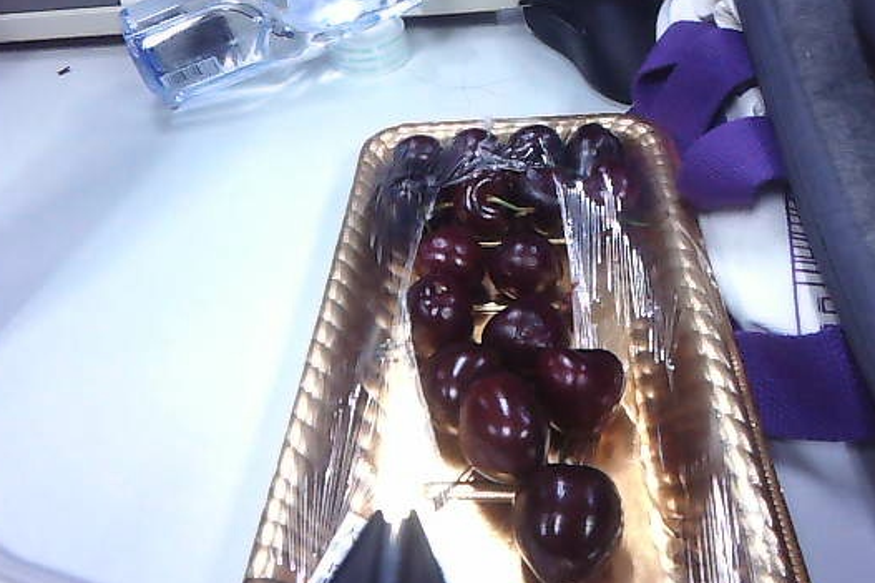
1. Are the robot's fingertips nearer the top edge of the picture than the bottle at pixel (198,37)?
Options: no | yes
no
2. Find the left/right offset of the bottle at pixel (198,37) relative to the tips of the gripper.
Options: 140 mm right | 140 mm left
140 mm left
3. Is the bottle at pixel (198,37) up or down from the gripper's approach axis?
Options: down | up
down
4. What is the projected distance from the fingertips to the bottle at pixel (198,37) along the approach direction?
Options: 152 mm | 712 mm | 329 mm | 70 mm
329 mm
